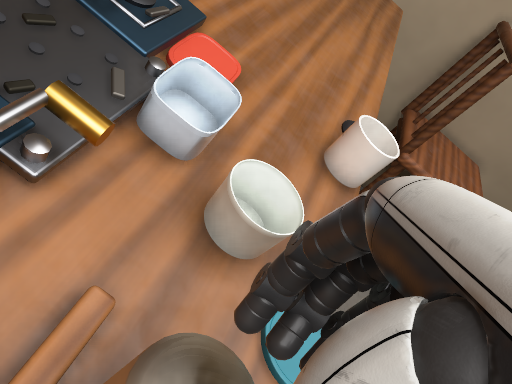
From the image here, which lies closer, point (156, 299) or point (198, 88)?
point (156, 299)

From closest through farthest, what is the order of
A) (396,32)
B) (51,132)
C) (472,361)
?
(472,361) → (51,132) → (396,32)

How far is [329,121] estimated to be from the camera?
32.00 inches

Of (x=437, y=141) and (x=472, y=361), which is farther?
(x=437, y=141)

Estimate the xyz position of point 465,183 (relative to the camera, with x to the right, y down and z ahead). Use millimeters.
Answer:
(871, -35, 1826)

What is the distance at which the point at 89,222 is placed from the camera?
16.23 inches

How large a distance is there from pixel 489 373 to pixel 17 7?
571mm

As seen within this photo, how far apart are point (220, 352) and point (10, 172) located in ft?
0.861

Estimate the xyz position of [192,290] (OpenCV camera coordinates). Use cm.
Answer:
(-6.3, 9.8, 43.5)

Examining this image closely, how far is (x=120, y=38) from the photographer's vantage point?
0.571 meters

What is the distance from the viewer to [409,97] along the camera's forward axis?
197.6 centimetres

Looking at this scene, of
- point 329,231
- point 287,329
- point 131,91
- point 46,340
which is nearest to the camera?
point 329,231

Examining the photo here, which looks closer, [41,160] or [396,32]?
[41,160]

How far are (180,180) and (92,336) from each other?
0.679 feet

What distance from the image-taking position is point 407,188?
14.6cm

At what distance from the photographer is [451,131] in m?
2.001

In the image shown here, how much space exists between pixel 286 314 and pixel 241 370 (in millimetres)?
50

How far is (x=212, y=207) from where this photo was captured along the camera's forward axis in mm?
482

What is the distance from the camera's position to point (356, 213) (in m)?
0.179

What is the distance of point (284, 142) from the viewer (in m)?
0.684

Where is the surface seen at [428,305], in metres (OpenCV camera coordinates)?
(0.040, 0.027, 0.103)

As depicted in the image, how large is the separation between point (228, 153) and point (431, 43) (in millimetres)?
1558

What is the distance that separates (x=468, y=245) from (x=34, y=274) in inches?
13.62
